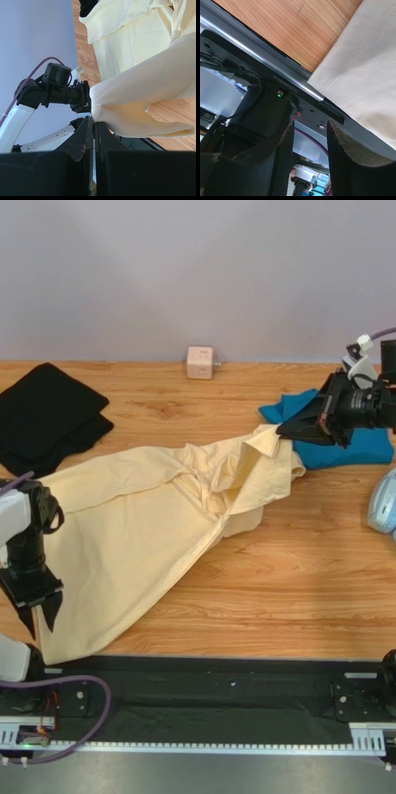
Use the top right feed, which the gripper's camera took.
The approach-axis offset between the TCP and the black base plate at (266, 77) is 67 millimeters.
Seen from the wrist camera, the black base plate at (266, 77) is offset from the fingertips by 50 millimeters to the left.
